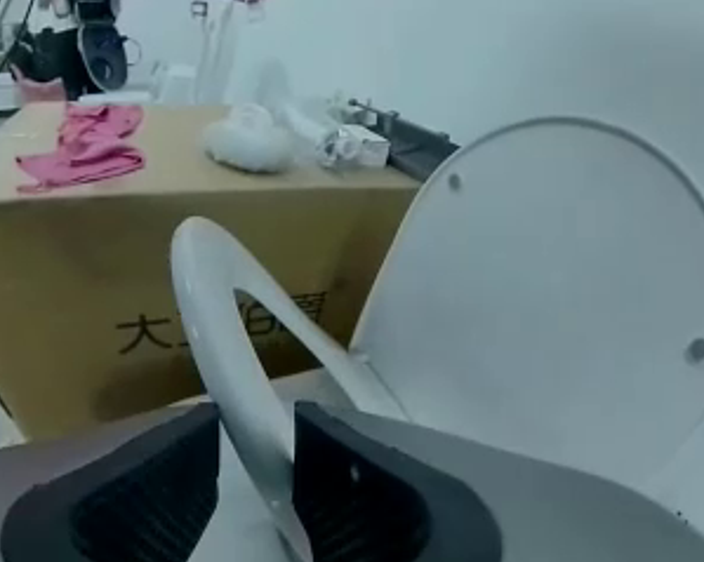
How far is the round lid at (570, 295) from me, looking through this camera? No need to be exact. Use a full sentence. The distance between the lens and the round lid at (570, 295) is 32 centimeters.
How far apart, point to point, are the pink cloth at (74, 139) and the cardboard box at (123, 269)? No need to be exact. Use a full sentence. Going straight from the pink cloth at (74, 139) to the cardboard box at (123, 269) covers 24 centimeters.
What depth does the camera see the cardboard box at (123, 269) at? No need to be exact. Use a full sentence. Looking through the camera, the cardboard box at (123, 269) is about 38 centimeters away.
Tell me if pixel (125, 229) is beyond 20 centimeters from the camera. yes
